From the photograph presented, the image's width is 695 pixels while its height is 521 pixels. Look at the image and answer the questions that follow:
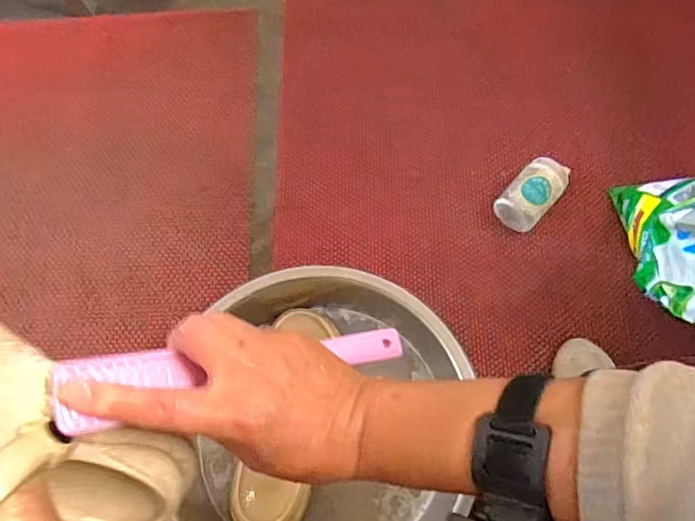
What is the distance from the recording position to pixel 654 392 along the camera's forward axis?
0.811 feet

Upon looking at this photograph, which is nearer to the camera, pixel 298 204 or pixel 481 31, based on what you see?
pixel 298 204

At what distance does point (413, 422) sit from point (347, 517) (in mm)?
431

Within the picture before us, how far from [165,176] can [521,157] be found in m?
0.561

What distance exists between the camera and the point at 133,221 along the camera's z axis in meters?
0.852

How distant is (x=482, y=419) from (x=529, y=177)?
1.880 ft

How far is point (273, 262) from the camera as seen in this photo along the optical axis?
825mm

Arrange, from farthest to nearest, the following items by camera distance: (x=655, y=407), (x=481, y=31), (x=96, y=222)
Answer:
(x=481, y=31)
(x=96, y=222)
(x=655, y=407)

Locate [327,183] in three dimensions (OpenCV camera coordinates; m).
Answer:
(-0.032, -0.122, 0.876)

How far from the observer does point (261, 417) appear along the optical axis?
0.977ft

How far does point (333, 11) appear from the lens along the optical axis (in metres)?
0.992

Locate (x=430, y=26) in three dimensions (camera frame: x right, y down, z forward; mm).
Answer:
(147, -413, 980)

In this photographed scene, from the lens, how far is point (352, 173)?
887 mm

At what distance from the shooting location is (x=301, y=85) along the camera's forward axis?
0.928 m

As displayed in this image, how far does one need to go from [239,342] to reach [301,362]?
0.037m

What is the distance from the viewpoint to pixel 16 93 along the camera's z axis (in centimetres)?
96.9

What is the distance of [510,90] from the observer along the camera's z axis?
911 millimetres

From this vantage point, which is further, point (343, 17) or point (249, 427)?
point (343, 17)

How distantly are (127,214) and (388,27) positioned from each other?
54.9cm

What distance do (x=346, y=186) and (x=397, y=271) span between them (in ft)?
0.527

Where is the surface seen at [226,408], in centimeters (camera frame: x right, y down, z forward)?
(-6.4, 7.9, 29.4)

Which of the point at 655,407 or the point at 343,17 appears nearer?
the point at 655,407

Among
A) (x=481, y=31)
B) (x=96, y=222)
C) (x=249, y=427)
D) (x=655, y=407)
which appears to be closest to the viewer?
(x=655, y=407)
